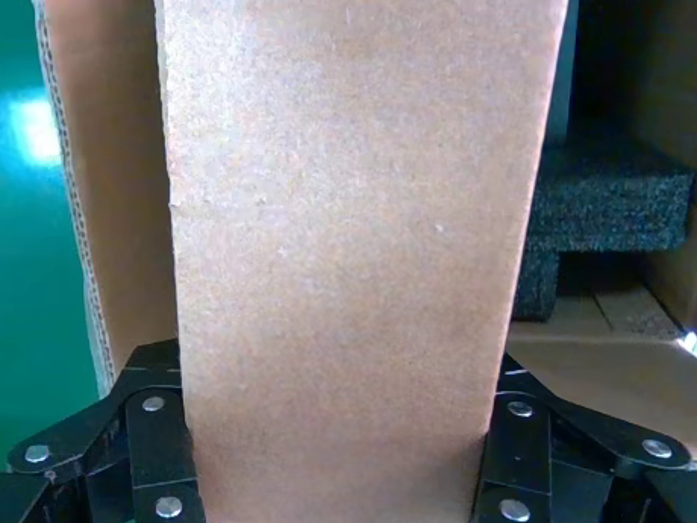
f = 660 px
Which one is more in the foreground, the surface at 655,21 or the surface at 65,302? surface at 655,21
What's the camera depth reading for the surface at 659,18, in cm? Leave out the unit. 43.8
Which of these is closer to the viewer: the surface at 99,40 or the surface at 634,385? surface at 99,40
